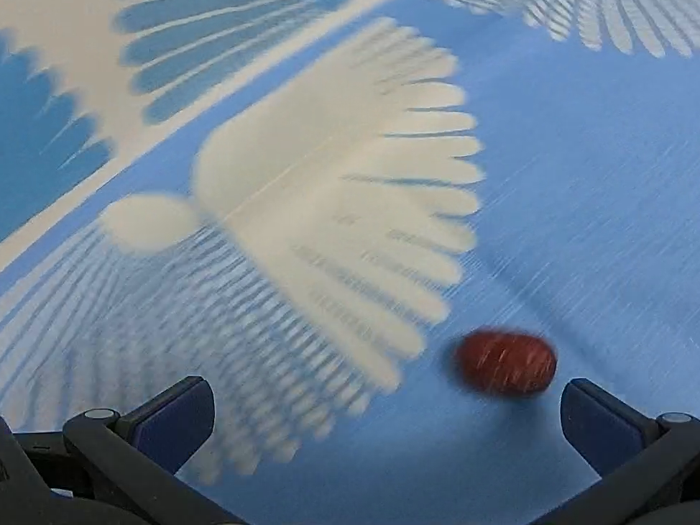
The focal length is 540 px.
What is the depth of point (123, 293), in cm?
21.4
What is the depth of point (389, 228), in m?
0.21
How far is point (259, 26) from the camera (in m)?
0.24
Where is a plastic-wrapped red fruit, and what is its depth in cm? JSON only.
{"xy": [500, 362], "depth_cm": 17.0}
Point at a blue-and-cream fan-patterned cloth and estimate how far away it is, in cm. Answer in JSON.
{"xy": [272, 85], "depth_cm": 25.3}
